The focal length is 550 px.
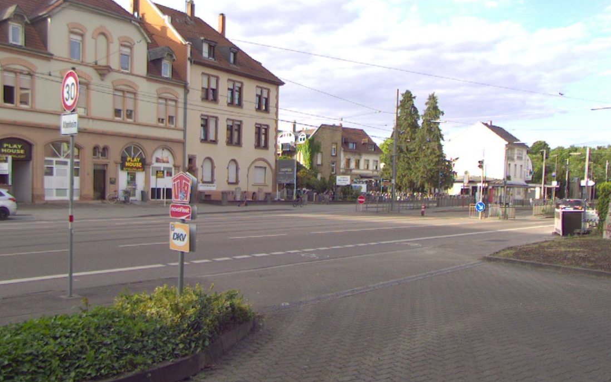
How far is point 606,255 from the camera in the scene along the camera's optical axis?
1267 cm

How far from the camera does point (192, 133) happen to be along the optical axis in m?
45.0

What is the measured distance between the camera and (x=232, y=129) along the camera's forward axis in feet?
163

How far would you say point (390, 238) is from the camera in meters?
19.7

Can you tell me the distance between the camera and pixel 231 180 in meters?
49.0

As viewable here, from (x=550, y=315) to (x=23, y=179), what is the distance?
34.4 m

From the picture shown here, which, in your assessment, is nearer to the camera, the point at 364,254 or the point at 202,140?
the point at 364,254

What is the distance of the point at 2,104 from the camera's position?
31976 millimetres

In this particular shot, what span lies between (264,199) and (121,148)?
44.8 feet

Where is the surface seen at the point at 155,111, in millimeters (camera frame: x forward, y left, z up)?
(41756, 11637, 5922)

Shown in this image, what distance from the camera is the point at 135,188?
40517 mm

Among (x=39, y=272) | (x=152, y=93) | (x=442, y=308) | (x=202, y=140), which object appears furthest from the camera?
(x=202, y=140)

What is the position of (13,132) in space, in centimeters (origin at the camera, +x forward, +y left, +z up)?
(3258, 1807, 350)

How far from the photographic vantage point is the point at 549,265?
1231 centimetres

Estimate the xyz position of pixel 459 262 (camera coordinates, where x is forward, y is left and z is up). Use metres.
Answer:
(13.49, -3.64, -1.64)

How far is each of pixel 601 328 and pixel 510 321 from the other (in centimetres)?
99

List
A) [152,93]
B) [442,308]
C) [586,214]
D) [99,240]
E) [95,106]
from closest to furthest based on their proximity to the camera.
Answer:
[442,308]
[99,240]
[586,214]
[95,106]
[152,93]

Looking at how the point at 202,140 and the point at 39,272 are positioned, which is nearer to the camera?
the point at 39,272

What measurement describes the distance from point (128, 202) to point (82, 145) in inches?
191

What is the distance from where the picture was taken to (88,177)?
121 feet

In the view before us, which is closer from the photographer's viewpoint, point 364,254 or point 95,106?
point 364,254

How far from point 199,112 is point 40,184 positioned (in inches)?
611

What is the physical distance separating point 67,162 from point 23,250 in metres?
25.3
